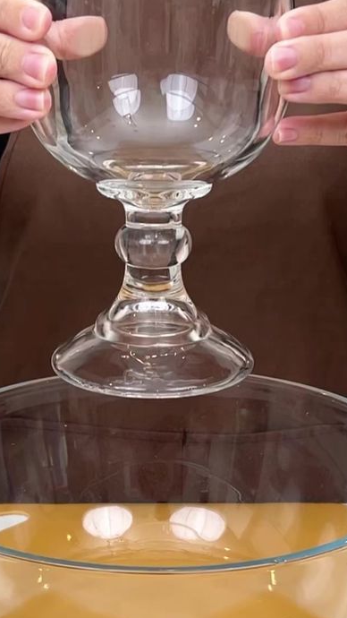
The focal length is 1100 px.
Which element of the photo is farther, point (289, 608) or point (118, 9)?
point (289, 608)

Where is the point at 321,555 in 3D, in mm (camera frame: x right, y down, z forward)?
(62, 104, 461)

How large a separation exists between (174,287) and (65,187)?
478 millimetres

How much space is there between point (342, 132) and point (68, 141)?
19cm

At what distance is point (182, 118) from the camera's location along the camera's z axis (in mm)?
464

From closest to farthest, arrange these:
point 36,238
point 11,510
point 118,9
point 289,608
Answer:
point 118,9 < point 289,608 < point 11,510 < point 36,238

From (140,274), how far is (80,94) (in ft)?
0.35

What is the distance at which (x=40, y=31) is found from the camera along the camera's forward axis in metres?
0.47

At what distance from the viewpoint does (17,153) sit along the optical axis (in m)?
1.01

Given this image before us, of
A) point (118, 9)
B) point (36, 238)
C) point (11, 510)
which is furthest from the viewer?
point (36, 238)

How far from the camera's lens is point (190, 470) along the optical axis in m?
0.71

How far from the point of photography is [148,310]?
1.79 ft

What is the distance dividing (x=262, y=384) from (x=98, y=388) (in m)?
0.24

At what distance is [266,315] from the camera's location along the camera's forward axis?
1020 mm

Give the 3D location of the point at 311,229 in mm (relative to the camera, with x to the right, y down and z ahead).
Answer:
(126, -72, 1015)

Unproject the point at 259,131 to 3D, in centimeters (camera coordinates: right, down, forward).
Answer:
(4, -8, 50)

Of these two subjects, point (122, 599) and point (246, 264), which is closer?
point (122, 599)

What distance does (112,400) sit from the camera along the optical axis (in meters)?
0.73

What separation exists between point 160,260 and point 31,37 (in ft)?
0.39

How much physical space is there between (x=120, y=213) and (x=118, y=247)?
0.47 metres

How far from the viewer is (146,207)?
518mm

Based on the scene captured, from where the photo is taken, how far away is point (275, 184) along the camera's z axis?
3.33ft

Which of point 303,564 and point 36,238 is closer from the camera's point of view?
point 303,564
